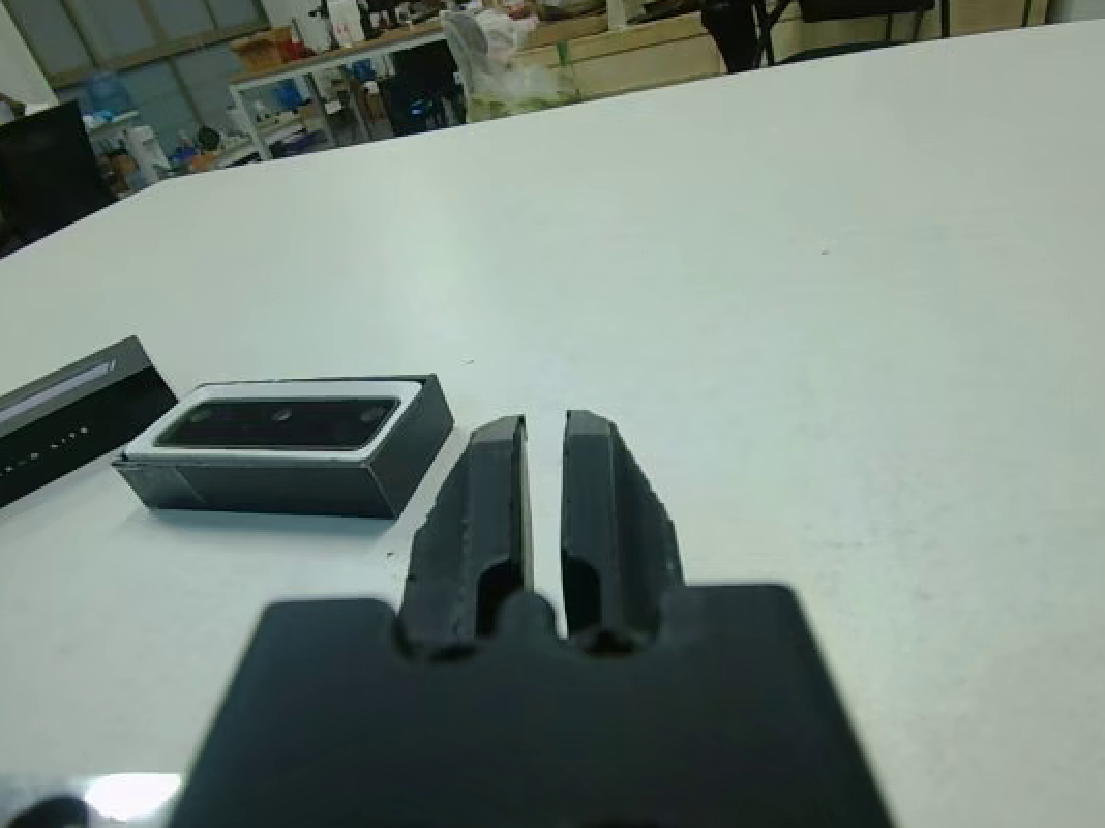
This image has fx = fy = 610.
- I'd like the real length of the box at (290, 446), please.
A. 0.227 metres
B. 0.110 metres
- B. 0.110 metres
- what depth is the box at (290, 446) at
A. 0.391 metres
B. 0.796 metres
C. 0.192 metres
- C. 0.192 metres
